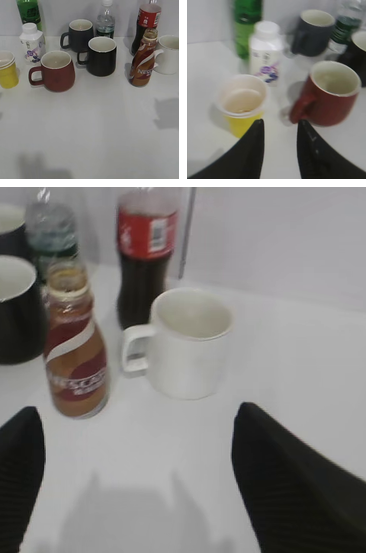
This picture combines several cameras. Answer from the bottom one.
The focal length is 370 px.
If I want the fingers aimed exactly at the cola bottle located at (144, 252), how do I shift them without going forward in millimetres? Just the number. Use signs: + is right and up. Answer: [8, 16]
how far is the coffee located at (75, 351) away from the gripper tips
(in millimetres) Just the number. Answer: 170
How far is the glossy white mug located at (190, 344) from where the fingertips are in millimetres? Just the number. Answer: 200
